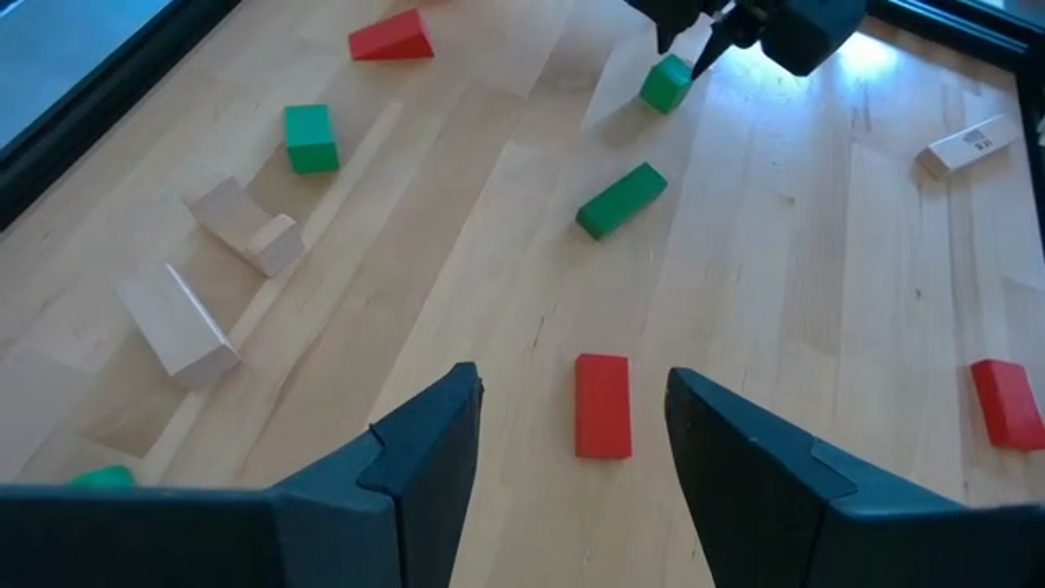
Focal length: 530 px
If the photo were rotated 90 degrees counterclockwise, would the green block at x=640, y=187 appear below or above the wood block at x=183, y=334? above
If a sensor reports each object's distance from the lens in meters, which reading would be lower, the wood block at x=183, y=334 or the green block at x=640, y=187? the wood block
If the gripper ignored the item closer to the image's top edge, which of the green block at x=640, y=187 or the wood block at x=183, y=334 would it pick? the wood block
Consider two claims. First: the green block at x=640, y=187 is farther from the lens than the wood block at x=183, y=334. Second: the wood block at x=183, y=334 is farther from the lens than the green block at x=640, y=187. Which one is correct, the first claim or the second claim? the first claim
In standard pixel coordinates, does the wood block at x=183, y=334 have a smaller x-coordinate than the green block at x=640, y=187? yes
